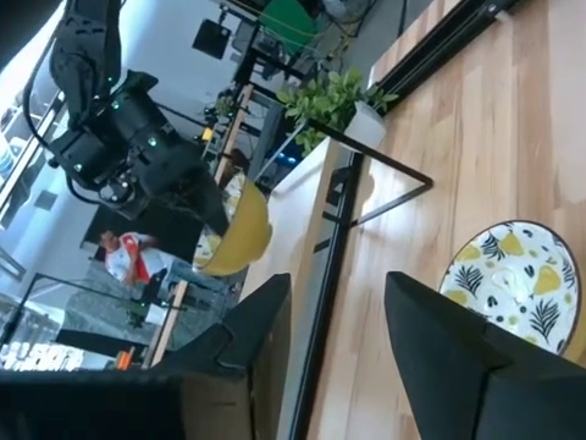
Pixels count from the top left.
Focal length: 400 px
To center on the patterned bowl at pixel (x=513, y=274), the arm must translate right.
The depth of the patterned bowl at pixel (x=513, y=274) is thirty-two centimetres.
